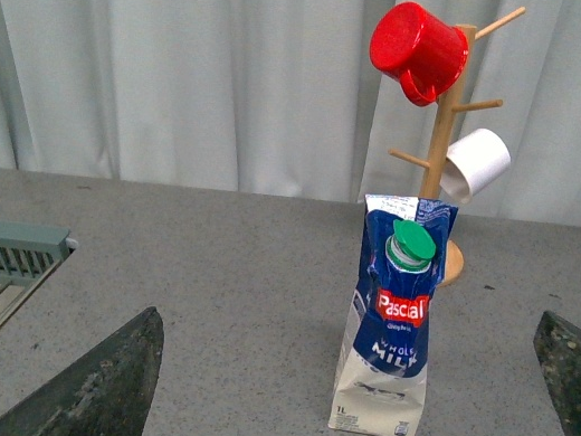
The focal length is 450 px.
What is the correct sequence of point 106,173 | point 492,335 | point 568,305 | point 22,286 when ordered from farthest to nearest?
point 106,173
point 22,286
point 568,305
point 492,335

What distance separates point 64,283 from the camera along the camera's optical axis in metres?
0.534

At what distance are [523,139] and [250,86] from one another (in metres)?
0.408

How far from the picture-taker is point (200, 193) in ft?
2.404

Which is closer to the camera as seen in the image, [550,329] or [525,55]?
[550,329]

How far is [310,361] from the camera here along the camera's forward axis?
1.449 feet

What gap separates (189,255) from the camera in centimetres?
59.0

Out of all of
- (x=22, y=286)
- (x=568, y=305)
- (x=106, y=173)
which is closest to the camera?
(x=568, y=305)

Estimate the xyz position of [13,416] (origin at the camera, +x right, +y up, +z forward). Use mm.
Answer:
(-41, -30, 66)

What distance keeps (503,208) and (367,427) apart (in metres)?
0.483

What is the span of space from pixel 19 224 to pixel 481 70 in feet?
2.161

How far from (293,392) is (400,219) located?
204 mm

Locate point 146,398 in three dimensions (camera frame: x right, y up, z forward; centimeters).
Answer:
(-3.0, -3.7, 9.0)

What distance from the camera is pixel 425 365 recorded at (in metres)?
0.309

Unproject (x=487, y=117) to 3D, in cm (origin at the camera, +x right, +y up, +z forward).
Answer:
(27.6, 14.0, 62.1)

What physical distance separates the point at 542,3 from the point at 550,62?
81mm

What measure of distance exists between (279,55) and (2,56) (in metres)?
0.432

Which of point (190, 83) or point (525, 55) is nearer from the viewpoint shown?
point (525, 55)

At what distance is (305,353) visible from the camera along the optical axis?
450mm

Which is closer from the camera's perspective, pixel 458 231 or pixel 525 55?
pixel 525 55

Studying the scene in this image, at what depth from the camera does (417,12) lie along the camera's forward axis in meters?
0.404

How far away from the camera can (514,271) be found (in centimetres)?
58.8

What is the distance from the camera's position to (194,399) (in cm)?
39.8
